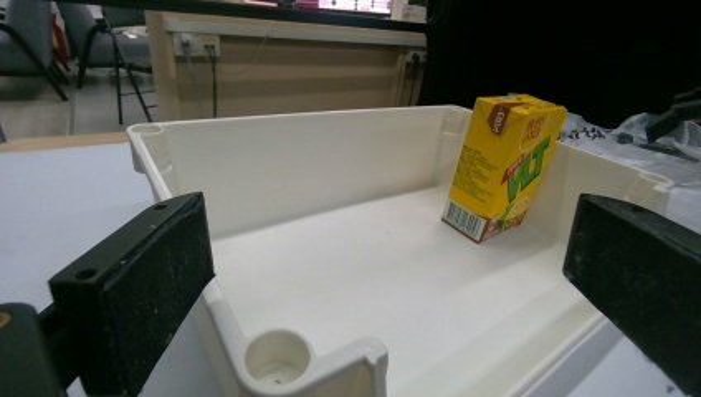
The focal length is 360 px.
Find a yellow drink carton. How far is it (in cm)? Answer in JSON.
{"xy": [516, 121], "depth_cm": 24.6}
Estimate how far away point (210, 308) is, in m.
0.085
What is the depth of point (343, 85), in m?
1.714
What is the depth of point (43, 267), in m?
0.225
